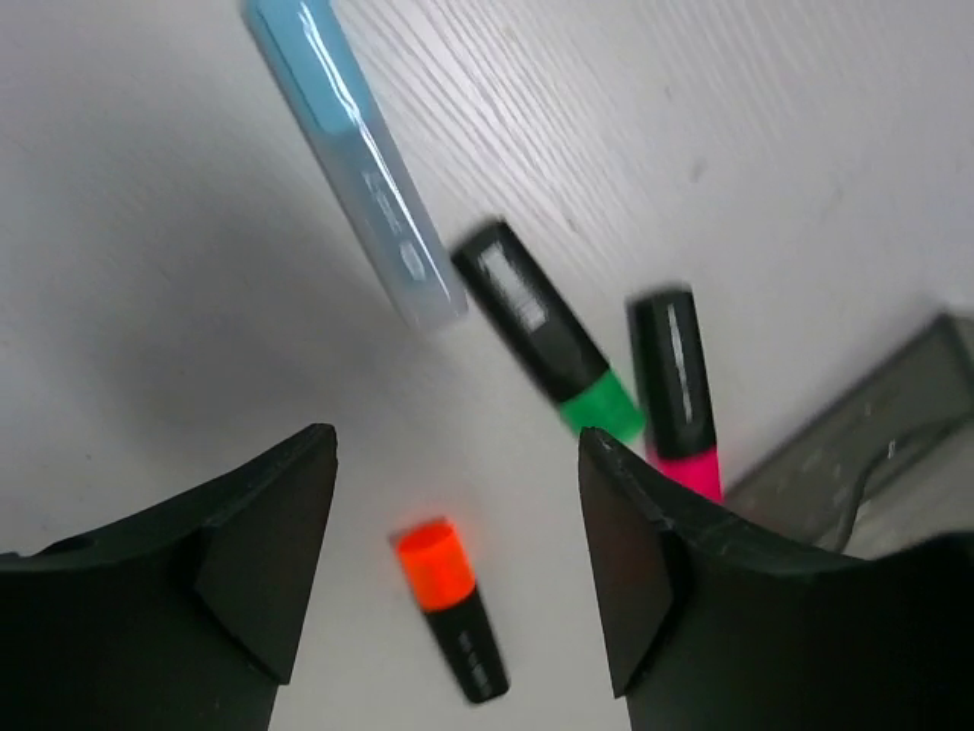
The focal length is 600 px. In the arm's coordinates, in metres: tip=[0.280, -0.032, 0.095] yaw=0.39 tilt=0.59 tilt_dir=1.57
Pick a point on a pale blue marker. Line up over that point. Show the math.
Pale blue marker: pixel (302, 41)
Where the gripper would land: (408, 341)
Error right in the picture ~ -0.029 m
Error up in the picture ~ 0.098 m
Picture right, in the arm's axes = (cos(yaw), sin(yaw)) = (cos(0.39), sin(0.39)) = (0.925, 0.380)
Picture up, in the arm's axes = (-sin(yaw), cos(yaw)) = (-0.380, 0.925)
Move = error right * picture right + error up * picture up = -0.029 * (0.925, 0.380) + 0.098 * (-0.380, 0.925) = (-0.064, 0.080) m
Goal = tip + move = (0.280, -0.032) + (-0.064, 0.080) = (0.216, 0.048) m
Distance to move = sqrt((-0.064)**2 + 0.080**2) = 0.102 m
Lined up already (within 0.02 m)? 0.102 >= 0.02, so no
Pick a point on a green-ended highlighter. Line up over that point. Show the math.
Green-ended highlighter: pixel (515, 293)
Where the gripper would land: (408, 341)
Error right in the picture ~ 0.037 m
Error up in the picture ~ 0.019 m
Picture right, in the arm's axes = (cos(yaw), sin(yaw)) = (cos(0.39), sin(0.39)) = (0.925, 0.380)
Picture up, in the arm's axes = (-sin(yaw), cos(yaw)) = (-0.380, 0.925)
Move = error right * picture right + error up * picture up = 0.037 * (0.925, 0.380) + 0.019 * (-0.380, 0.925) = (0.027, 0.032) m
Goal = tip + move = (0.280, -0.032) + (0.027, 0.032) = (0.307, 0.000) m
Distance to move = sqrt(0.027**2 + 0.032**2) = 0.042 m
Lined up already (within 0.02 m)? 0.042 >= 0.02, so no
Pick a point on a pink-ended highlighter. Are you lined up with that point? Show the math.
Pink-ended highlighter: pixel (664, 331)
Where the gripper would land: (408, 341)
Error right in the picture ~ 0.099 m
Error up in the picture ~ 0.001 m
Picture right, in the arm's axes = (cos(yaw), sin(yaw)) = (cos(0.39), sin(0.39)) = (0.925, 0.380)
Picture up, in the arm's axes = (-sin(yaw), cos(yaw)) = (-0.380, 0.925)
Move = error right * picture right + error up * picture up = 0.099 * (0.925, 0.380) + 0.001 * (-0.380, 0.925) = (0.091, 0.039) m
Goal = tip + move = (0.280, -0.032) + (0.091, 0.039) = (0.371, 0.007) m
Distance to move = sqrt(0.091**2 + 0.039**2) = 0.099 m
Lined up (within 0.02 m)? 0.099 >= 0.02, so no
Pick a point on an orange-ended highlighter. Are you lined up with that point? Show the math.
Orange-ended highlighter: pixel (431, 552)
Where the gripper would land: (408, 341)
Error right in the picture ~ 0.004 m
Error up in the picture ~ -0.087 m
Picture right, in the arm's axes = (cos(yaw), sin(yaw)) = (cos(0.39), sin(0.39)) = (0.925, 0.380)
Picture up, in the arm's axes = (-sin(yaw), cos(yaw)) = (-0.380, 0.925)
Move = error right * picture right + error up * picture up = 0.004 * (0.925, 0.380) + (-0.087) * (-0.380, 0.925) = (0.037, -0.079) m
Goal = tip + move = (0.280, -0.032) + (0.037, -0.079) = (0.317, -0.111) m
Distance to move = sqrt(0.037**2 + (-0.079)**2) = 0.087 m
Lined up (within 0.02 m)? 0.087 >= 0.02, so no
